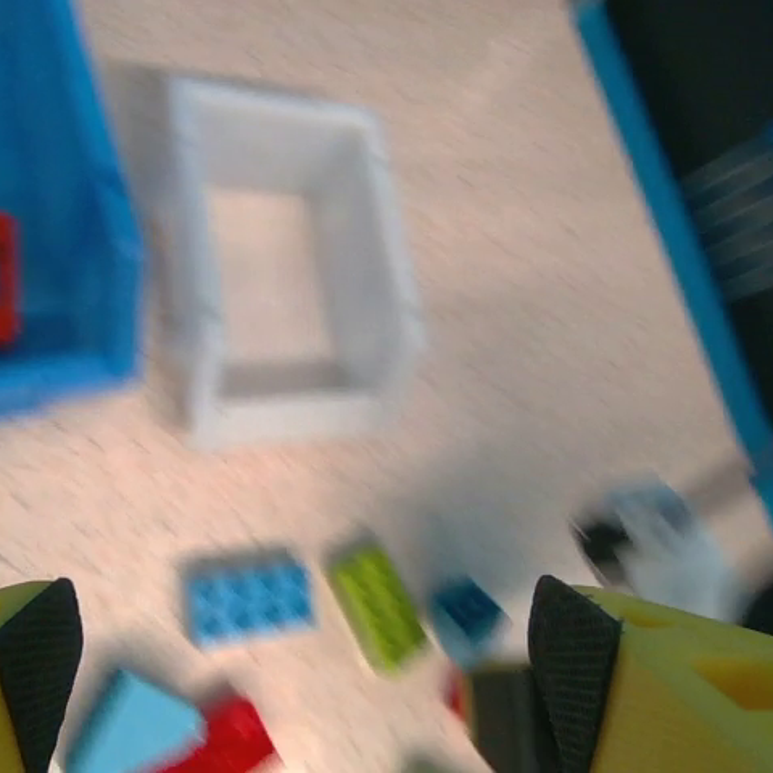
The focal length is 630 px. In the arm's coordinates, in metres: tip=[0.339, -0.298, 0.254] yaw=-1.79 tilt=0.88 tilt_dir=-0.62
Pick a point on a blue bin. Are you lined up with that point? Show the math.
Blue bin: at (89, 194)
Where the gripper would land if lowered straight down: (91, 596)
Offset right in the image ≈ -0.030 m
Offset up in the image ≈ 0.155 m
Image right, in the arm's axes = (cos(yaw), sin(yaw)) = (cos(-1.79), sin(-1.79)) = (-0.217, -0.976)
Image up, in the arm's axes = (-sin(yaw), cos(yaw)) = (0.976, -0.217)
Move = offset right * image right + offset up * image up = -0.030 * (-0.217, -0.976) + 0.155 * (0.976, -0.217) = (0.158, -0.004) m
Target = tip + move = (0.339, -0.298) + (0.158, -0.004) = (0.497, -0.302) m
Distance to move = sqrt(0.158^2 + (-0.004)^2) = 0.158 m
Lined up (within 0.02 m)? 0.158 >= 0.02, so no
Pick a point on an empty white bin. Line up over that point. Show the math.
Empty white bin: at (282, 258)
Where the gripper would land if lowered straight down: (91, 596)
Offset right in the image ≈ 0.093 m
Offset up in the image ≈ 0.203 m
Image right, in the arm's axes = (cos(yaw), sin(yaw)) = (cos(-1.79), sin(-1.79)) = (-0.217, -0.976)
Image up, in the arm's axes = (-sin(yaw), cos(yaw)) = (0.976, -0.217)
Move = offset right * image right + offset up * image up = 0.093 * (-0.217, -0.976) + 0.203 * (0.976, -0.217) = (0.178, -0.135) m
Target = tip + move = (0.339, -0.298) + (0.178, -0.135) = (0.517, -0.433) m
Distance to move = sqrt(0.178^2 + (-0.135)^2) = 0.223 m
Already lined up (within 0.02 m)? 0.223 >= 0.02, so no
